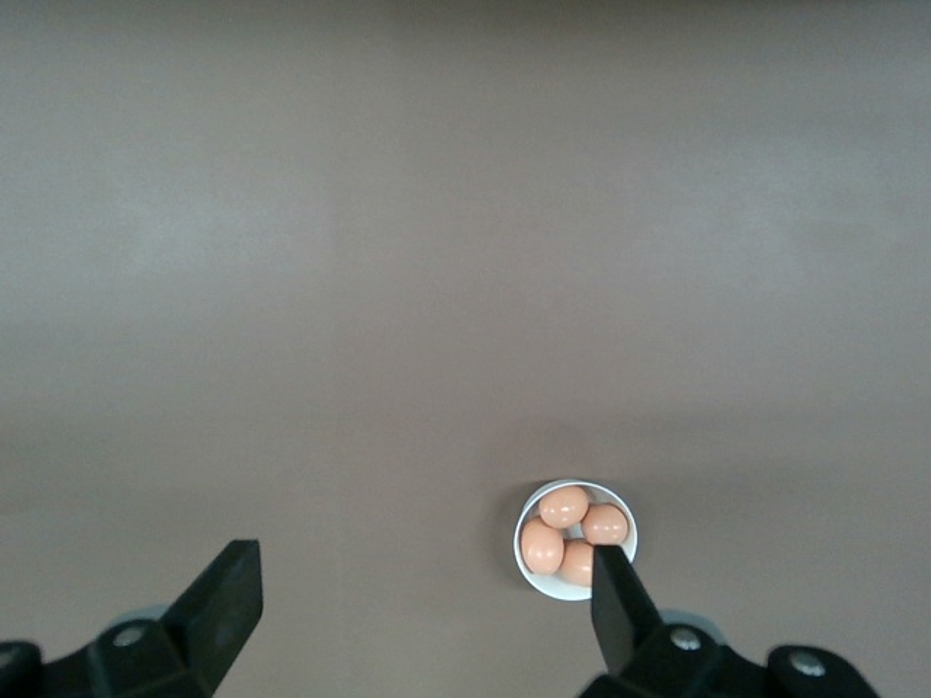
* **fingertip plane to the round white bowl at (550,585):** 14 inches
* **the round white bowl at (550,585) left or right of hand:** right
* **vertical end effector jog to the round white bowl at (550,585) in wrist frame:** 8 inches down
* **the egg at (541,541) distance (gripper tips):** 16 inches
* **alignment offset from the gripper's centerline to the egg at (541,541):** 3 inches right, 6 inches down
